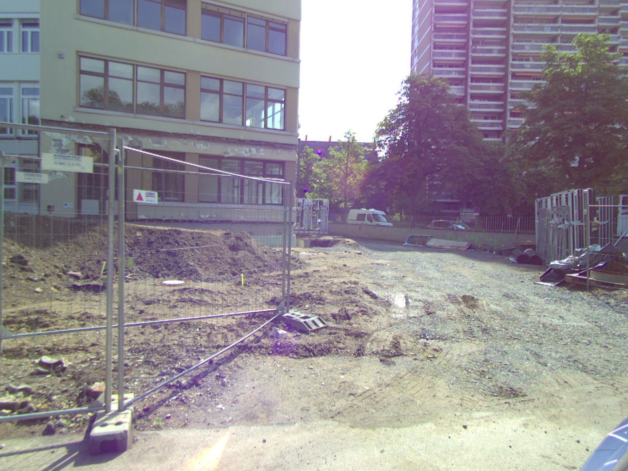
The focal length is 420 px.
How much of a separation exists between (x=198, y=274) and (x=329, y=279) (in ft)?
10.3

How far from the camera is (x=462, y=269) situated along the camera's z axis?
1384cm

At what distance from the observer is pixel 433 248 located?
22451 millimetres

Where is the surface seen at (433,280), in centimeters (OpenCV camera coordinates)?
(317, 115, 1140)

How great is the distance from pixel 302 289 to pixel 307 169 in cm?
4426

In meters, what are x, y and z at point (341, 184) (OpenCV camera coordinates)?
(2.66, -4.83, 41.44)

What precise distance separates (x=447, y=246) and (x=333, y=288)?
58.7 feet

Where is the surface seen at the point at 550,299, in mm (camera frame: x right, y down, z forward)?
(4856, 1265, 8973)

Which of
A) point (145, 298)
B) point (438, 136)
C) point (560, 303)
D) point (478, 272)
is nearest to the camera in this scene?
point (145, 298)

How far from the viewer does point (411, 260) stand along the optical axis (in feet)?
53.0

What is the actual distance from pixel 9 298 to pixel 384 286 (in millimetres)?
7364

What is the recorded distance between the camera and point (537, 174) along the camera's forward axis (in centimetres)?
5426

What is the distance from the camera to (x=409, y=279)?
11.4 m

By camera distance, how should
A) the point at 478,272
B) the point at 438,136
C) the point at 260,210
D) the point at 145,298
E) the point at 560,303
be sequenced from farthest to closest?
the point at 438,136 > the point at 260,210 > the point at 478,272 > the point at 560,303 > the point at 145,298

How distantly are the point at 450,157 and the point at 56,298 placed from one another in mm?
28919

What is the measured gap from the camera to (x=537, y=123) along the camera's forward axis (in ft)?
74.5

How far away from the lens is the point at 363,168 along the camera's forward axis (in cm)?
3425

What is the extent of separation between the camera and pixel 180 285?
8434 millimetres

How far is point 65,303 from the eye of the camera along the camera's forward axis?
245 inches

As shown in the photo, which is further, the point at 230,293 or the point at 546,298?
the point at 546,298

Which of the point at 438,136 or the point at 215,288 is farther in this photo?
the point at 438,136

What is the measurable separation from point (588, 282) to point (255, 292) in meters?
7.88

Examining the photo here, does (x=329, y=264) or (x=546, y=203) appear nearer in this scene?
(x=329, y=264)
